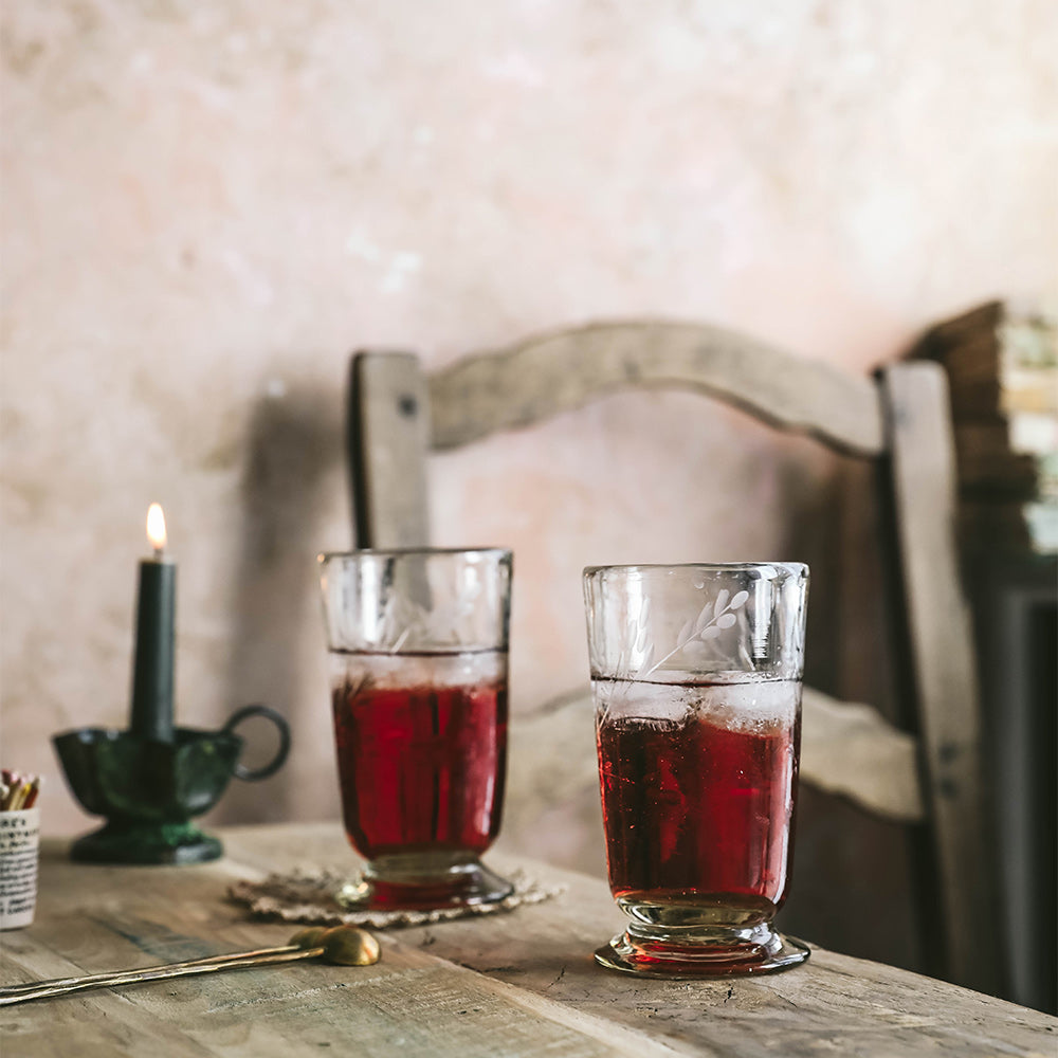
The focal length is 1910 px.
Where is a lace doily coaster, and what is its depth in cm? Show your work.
Position in the image: (329, 912)
Edge pixels: (227, 893), (564, 890)
Apparent size = √((564 − 227)² + (893 − 890)²) = 337 px
Actual size ≈ 13.7 cm
Depth = focal length × actual size ÷ apparent size = 1910 × 13.7 ÷ 337 = 77.6 cm
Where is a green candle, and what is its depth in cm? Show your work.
Position in the image: (154, 639)
Edge pixels: (152, 739), (157, 504)
Apparent size = √((157 − 152)² + (739 − 504)²) = 235 px
Actual size ≈ 11.1 cm
Depth = focal length × actual size ÷ apparent size = 1910 × 11.1 ÷ 235 = 90.2 cm
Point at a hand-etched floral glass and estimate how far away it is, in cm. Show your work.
Position in the image: (698, 759)
Edge pixels: (695, 565), (701, 974)
Apparent size = √((701 − 695)² + (974 − 565)²) = 409 px
Actual size ≈ 14.3 cm
Depth = focal length × actual size ÷ apparent size = 1910 × 14.3 ÷ 409 = 66.8 cm
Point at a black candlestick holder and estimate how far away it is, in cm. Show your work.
Position in the image: (158, 788)
Edge pixels: (86, 809), (289, 746)
Apparent size = √((289 − 86)² + (809 − 746)²) = 213 px
Actual size ≈ 9.8 cm
Depth = focal length × actual size ÷ apparent size = 1910 × 9.8 ÷ 213 = 87.9 cm
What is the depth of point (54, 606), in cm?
101.3
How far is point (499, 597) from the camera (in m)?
0.773
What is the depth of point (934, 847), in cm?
121.2
